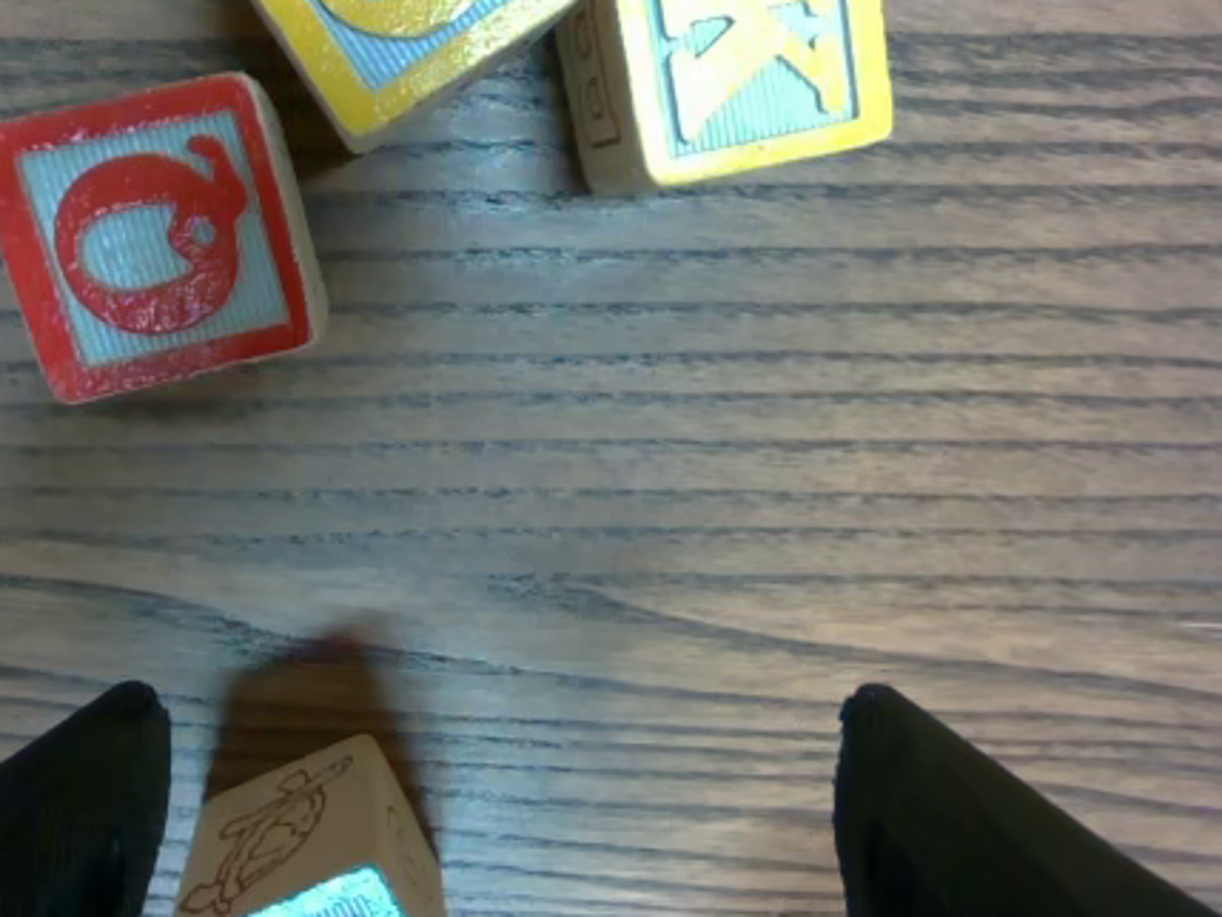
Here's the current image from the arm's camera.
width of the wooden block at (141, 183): 1.2 in.
